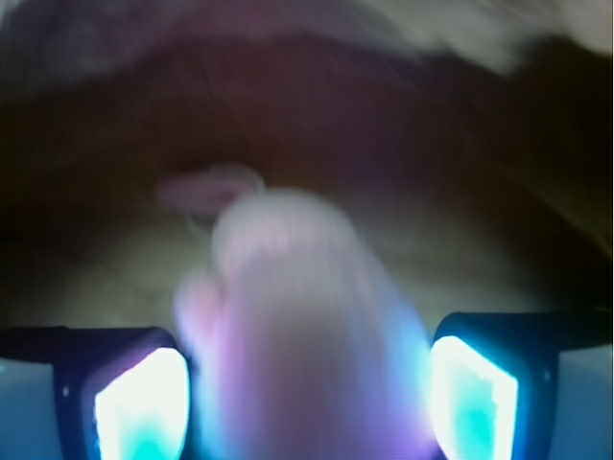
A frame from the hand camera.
(1) Need depth of the surface at (542, 60) from the camera. Report lengths in millimeters. A rough figure will do. Format: JSON
Solution: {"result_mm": 128}
(2) what depth is the surface at (335, 187) at
Report lengths in millimeters. A rough figure will do. Format: JSON
Solution: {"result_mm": 117}
(3) Tell me the distance between the camera and the surface at (262, 65). Report lengths in millimeters. A rough figure will do. Format: JSON
Solution: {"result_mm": 135}
(4) Where along the depth axis is the surface at (400, 40), counting from the camera, in millimeters? A rough figure will do. Format: JSON
Solution: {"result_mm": 135}
(5) How far back from the lens is the surface at (187, 67), in millimeters? A rough figure will do. Format: JSON
Solution: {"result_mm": 136}
(6) Give me the depth of the surface at (419, 181). Report lengths in millimeters. A rough figure will do. Format: JSON
Solution: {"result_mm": 116}
